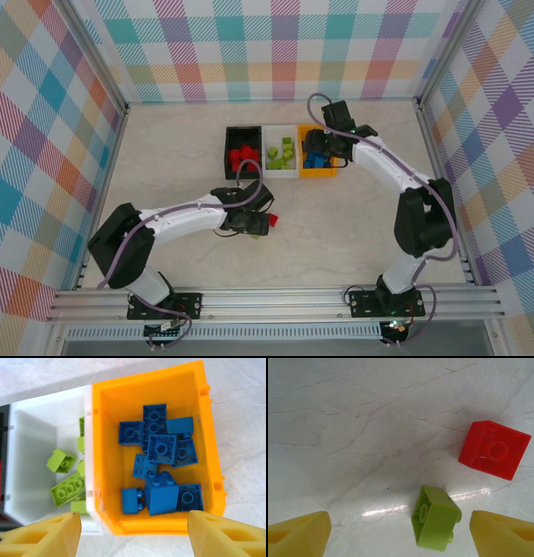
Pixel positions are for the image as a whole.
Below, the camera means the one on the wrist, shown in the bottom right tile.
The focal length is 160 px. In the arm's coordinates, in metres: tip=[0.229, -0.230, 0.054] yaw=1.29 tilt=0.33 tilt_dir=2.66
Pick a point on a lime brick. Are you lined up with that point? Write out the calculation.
Lime brick: pixel (436, 523)
Where the gripper would land: (396, 495)
Gap right in the image ≈ 0.023 m
Gap up in the image ≈ -0.007 m
Image right, in the arm's axes = (cos(yaw), sin(yaw)) = (cos(1.29), sin(1.29)) = (0.277, 0.961)
Image up, in the arm's axes = (-sin(yaw), cos(yaw)) = (-0.961, 0.277)
Move = gap right × image right + gap up × image up = 0.023 × (0.277, 0.961) + (-0.007) × (-0.961, 0.277) = (0.013, 0.020) m
Goal = tip + move = (0.229, -0.230) + (0.013, 0.020) = (0.242, -0.210) m
Length of the move = √(0.013² + 0.020²) = 0.024 m
Lined up (within 0.02 m)? 0.024 ≥ 0.02, so no
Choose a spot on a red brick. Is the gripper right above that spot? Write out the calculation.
Red brick: pixel (494, 450)
Where the gripper would land: (396, 495)
Gap right in the image ≈ 0.065 m
Gap up in the image ≈ 0.038 m
Image right, in the arm's axes = (cos(yaw), sin(yaw)) = (cos(1.29), sin(1.29)) = (0.277, 0.961)
Image up, in the arm's axes = (-sin(yaw), cos(yaw)) = (-0.961, 0.277)
Move = gap right × image right + gap up × image up = 0.065 × (0.277, 0.961) + 0.038 × (-0.961, 0.277) = (-0.019, 0.073) m
Goal = tip + move = (0.229, -0.230) + (-0.019, 0.073) = (0.210, -0.157) m
Length of the move = √((-0.019)² + 0.073²) = 0.075 m
Lined up (within 0.02 m)? 0.075 ≥ 0.02, so no
